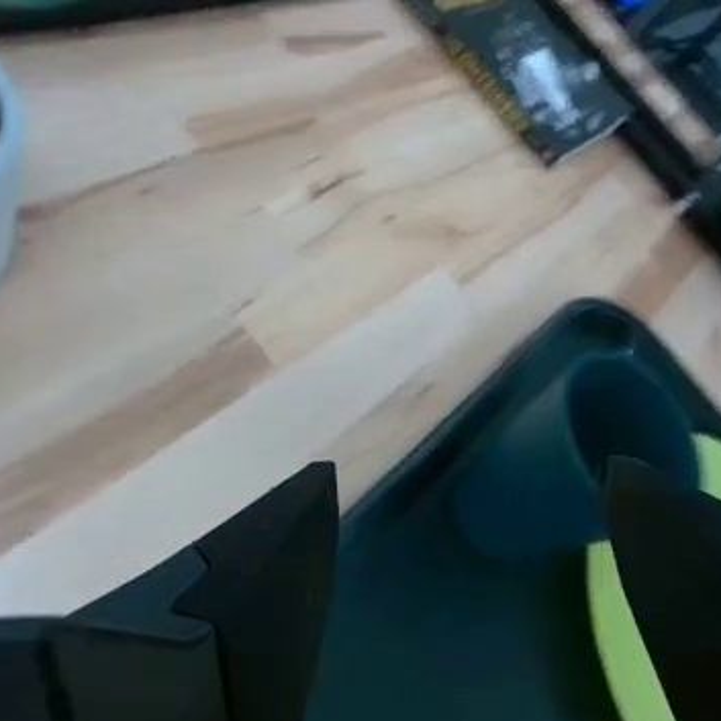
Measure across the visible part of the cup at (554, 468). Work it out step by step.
True size ≈ 11.9 cm
Opposite edges: (458, 520), (677, 404)
Size in the image = √((677 - 458)² + (520 - 404)²) = 248 px
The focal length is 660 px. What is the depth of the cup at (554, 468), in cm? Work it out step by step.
Depth = focal length × true size / size in the image = 660 × 11.9 / 248 = 31.7 cm
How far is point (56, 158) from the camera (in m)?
0.33
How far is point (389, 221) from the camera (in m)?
0.43
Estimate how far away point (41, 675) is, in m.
0.04
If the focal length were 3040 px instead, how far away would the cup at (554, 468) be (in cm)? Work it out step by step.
Depth = focal length × true size / size in the image = 3040 × 11.9 / 248 = 145.9 cm
